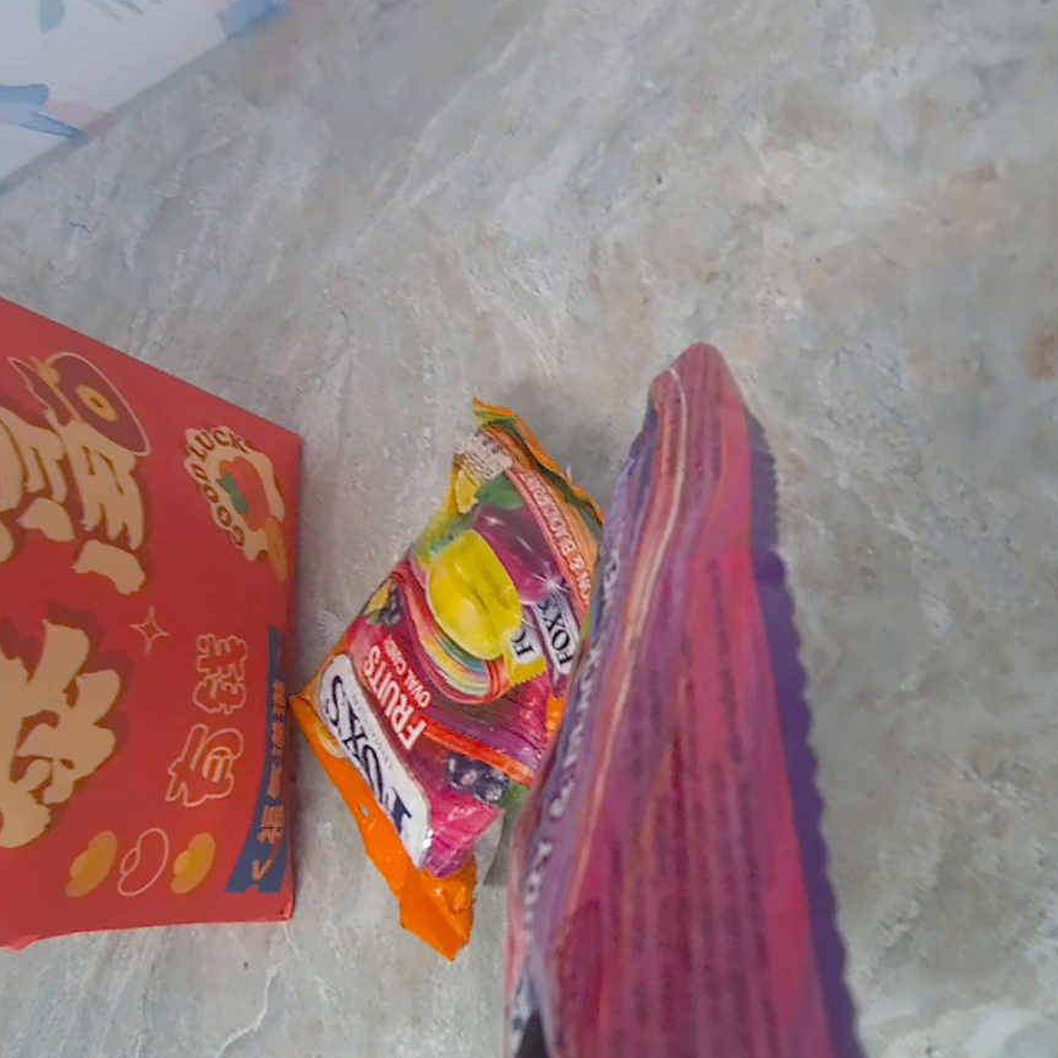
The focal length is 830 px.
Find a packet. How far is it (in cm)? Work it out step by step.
Position in the image: (430, 709)
Edge pixels: (366, 851), (543, 452)
Size in the image = √((543 - 366)² + (851 - 452)²) = 436 px
True size ≈ 15.4 cm
Distance from the camera = focal length · true size / size in the image = 830 · 15.4 / 436 = 29.3 cm
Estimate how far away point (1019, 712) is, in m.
0.23
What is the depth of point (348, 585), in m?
0.37
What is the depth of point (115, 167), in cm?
54.0
